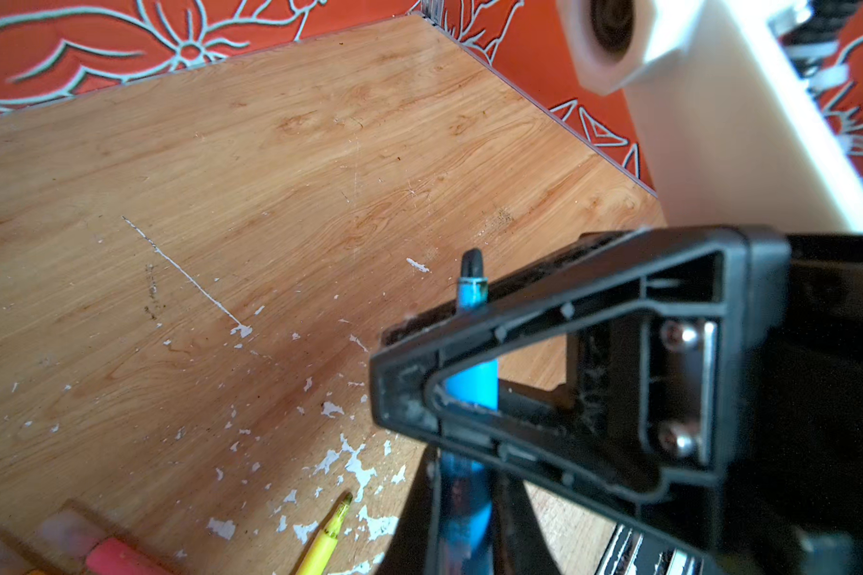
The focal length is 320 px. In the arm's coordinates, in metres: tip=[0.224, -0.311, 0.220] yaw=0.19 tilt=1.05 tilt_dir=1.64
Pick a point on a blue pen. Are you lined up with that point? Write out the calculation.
Blue pen: pixel (464, 498)
Going straight down, the gripper lands at: (459, 464)
Error right in the image ≈ -0.001 m
Error up in the image ≈ -0.008 m
Image right, in the arm's axes = (cos(yaw), sin(yaw)) = (cos(0.19), sin(0.19)) = (0.982, 0.189)
Image up, in the arm's axes = (-sin(yaw), cos(yaw)) = (-0.189, 0.982)
Move = error right × image right + error up × image up = -0.001 × (0.982, 0.189) + (-0.008) × (-0.189, 0.982) = (0.001, -0.008) m
Target = tip + move = (0.224, -0.311) + (0.001, -0.008) = (0.225, -0.319) m
Distance to move = √(0.001² + (-0.008)²) = 0.008 m
Lined up (within 0.02 m)? 0.008 < 0.02, so yes
